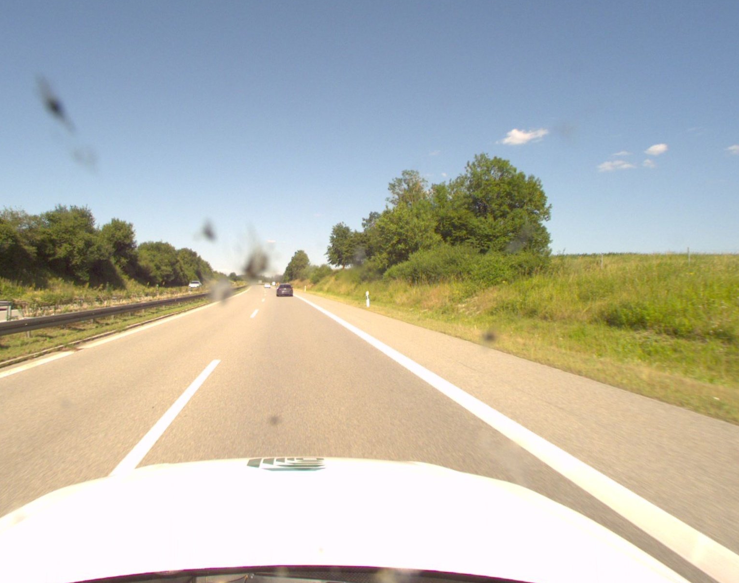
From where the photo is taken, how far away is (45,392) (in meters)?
6.00

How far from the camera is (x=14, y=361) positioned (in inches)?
323

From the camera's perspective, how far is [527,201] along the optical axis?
64457mm

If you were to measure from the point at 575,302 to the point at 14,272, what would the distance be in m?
45.2

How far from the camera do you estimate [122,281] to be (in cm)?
6891

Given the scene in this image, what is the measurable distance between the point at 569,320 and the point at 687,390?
9.69 meters

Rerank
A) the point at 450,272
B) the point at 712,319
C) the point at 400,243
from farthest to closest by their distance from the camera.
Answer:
the point at 400,243 > the point at 450,272 > the point at 712,319

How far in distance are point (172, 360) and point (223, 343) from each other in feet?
8.40

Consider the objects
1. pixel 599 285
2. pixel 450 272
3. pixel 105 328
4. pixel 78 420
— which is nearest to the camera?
pixel 78 420

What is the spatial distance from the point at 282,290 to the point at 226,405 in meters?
44.3

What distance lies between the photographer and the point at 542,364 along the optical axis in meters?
8.90

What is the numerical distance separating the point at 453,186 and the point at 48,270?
50661 mm

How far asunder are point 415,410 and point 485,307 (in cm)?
1740

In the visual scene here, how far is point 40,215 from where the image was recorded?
46864 millimetres

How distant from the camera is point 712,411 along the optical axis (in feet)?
19.8

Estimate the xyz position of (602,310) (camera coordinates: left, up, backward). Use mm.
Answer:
(-6683, -542, -15673)

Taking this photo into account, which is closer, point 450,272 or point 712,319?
point 712,319

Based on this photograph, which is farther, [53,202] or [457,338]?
[53,202]

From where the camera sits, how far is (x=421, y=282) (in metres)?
36.7

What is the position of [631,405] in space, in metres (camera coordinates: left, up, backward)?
(-2.92, -1.29, -6.17)

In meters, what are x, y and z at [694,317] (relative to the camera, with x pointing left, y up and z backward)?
(-7.47, -0.58, -12.91)

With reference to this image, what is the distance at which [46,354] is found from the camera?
9.44 m

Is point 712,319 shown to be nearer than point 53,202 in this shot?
Yes
